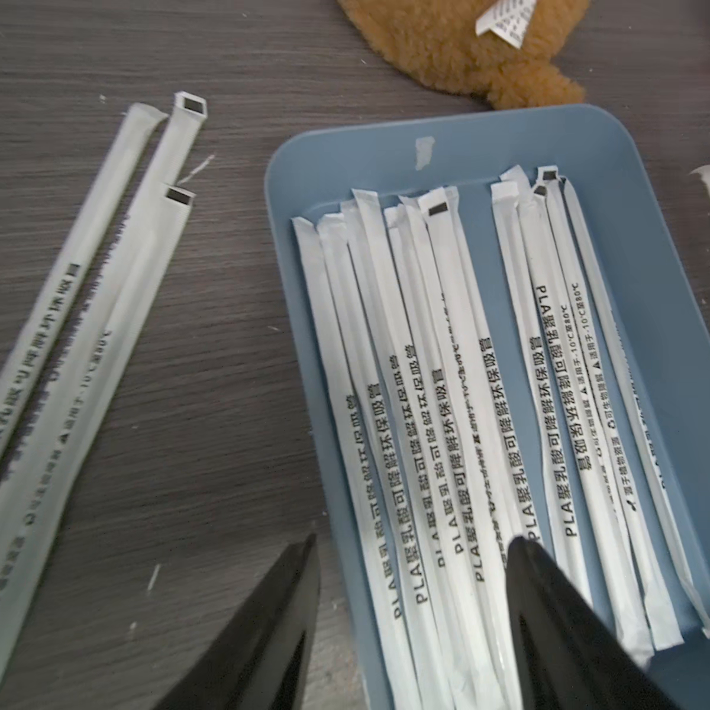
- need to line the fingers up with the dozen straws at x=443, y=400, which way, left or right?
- right
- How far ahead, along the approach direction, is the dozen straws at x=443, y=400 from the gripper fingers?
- 0.092 meters
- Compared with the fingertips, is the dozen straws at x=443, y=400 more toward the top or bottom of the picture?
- top
